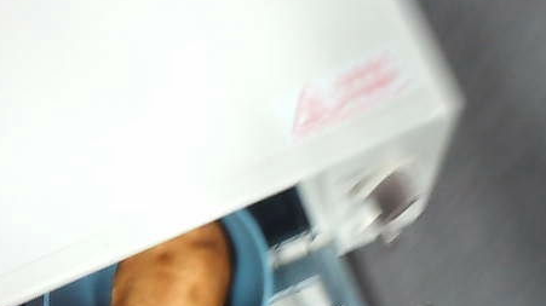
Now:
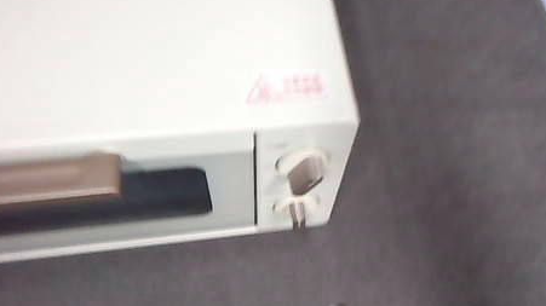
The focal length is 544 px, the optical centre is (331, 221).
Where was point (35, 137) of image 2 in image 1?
[45, 275]
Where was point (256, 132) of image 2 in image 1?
[319, 173]
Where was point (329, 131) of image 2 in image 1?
[415, 135]
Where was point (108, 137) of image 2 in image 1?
[134, 245]
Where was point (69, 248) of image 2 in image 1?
out of view
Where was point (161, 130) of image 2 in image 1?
[197, 212]
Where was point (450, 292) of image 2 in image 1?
out of view
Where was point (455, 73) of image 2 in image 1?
out of view
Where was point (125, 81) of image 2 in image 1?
[130, 159]
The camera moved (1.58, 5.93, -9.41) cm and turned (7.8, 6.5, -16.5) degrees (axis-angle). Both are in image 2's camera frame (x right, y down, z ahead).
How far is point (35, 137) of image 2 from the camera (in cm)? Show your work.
Match in image 1: (45, 275)
Lens distortion: small
With the camera's turn undone = (45, 275) rotated by (-7.8, -6.5, 16.5) degrees = (-58, 256)
Parallax in y = 256 - 137 = 119 px
Pixels from centre = 256 - 221 = 35 px
Depth = (focal length * move down - pixels from centre * move ahead) / parallax = (544 * 5.93 - 35 * (-9.41)) / 119 = (3225.92 - (-329.35)) / 119 = 3555.27 / 119 = 29.9 cm
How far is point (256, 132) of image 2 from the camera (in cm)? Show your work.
Match in image 1: (319, 173)
Lens distortion: small
With the camera's turn undone = (319, 173) rotated by (-7.8, -6.5, 16.5) degrees = (261, 236)
Parallax in y = 236 - 132 = 104 px
Pixels from centre = 236 - 221 = 15 px
Depth = (focal length * move down - pixels from centre * move ahead) / parallax = (544 * 5.93 - 15 * (-9.41)) / 104 = (3225.92 - (-141.15)) / 104 = 3367.07 / 104 = 32.4 cm
